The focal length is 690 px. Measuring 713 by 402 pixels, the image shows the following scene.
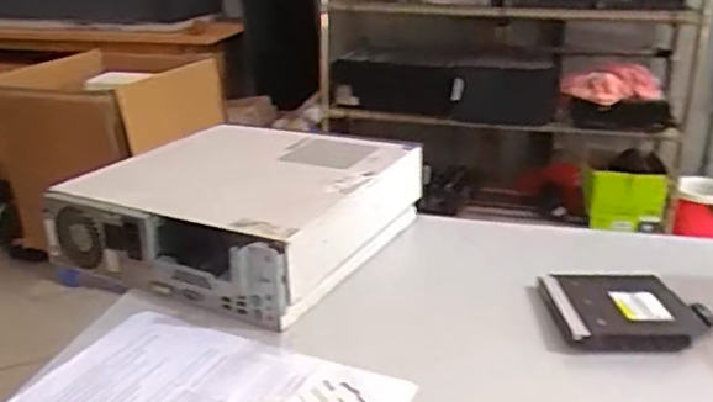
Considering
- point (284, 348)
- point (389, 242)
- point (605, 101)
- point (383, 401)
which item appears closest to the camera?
point (383, 401)

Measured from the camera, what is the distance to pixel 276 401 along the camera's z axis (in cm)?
58.1

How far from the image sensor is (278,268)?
0.672 m

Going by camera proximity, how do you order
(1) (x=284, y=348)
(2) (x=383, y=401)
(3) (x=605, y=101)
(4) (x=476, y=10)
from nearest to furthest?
(2) (x=383, y=401)
(1) (x=284, y=348)
(3) (x=605, y=101)
(4) (x=476, y=10)

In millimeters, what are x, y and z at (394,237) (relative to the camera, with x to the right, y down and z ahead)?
(48, 46, 886)

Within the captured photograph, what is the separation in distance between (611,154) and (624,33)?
1.539ft

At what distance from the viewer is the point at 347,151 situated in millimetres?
953

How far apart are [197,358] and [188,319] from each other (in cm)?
8.5

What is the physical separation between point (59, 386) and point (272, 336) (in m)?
0.193

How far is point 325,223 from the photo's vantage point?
0.729m

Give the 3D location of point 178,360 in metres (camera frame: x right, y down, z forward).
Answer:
(-0.166, 0.148, 0.644)

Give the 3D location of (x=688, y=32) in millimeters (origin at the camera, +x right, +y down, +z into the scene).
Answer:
(1230, -623, 2566)

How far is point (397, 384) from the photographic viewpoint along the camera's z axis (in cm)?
59.5

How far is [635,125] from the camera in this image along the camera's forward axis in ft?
8.309

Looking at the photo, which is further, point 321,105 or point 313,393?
point 321,105

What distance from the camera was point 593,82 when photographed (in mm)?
2562

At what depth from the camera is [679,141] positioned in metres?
2.567

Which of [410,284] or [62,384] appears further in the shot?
[410,284]

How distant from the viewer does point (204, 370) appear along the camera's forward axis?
63.5 centimetres

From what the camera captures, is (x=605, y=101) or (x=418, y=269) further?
(x=605, y=101)

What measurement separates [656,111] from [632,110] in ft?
0.280

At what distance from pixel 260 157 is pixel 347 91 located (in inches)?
78.19

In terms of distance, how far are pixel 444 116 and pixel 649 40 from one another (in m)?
0.857
